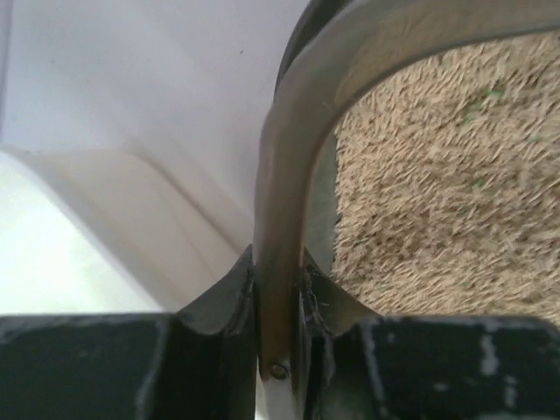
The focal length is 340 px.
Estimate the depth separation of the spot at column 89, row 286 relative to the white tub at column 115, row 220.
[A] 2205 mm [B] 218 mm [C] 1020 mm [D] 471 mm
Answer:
[B]
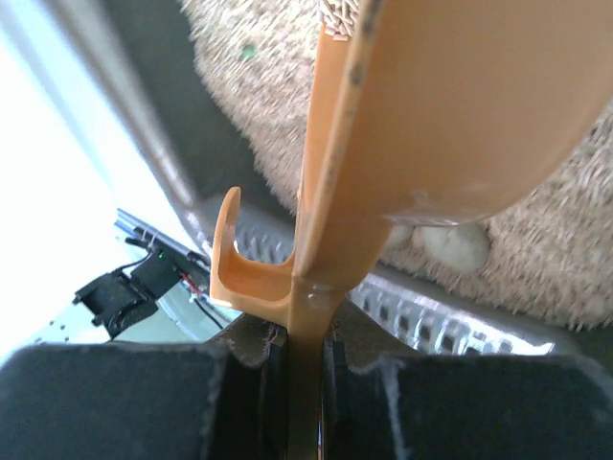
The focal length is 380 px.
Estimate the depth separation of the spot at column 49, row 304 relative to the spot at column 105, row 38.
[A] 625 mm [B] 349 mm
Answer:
[A]
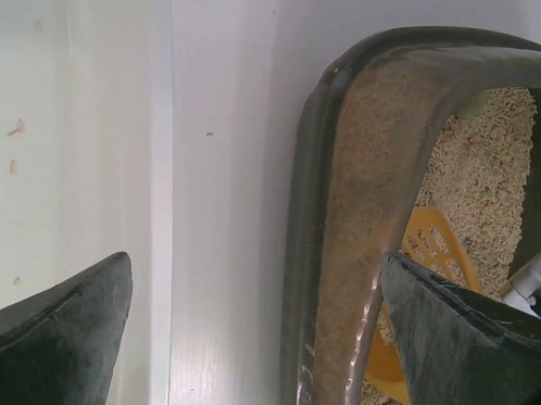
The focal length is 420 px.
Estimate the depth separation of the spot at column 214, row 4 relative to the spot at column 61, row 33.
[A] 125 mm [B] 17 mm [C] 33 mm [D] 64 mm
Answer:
[C]
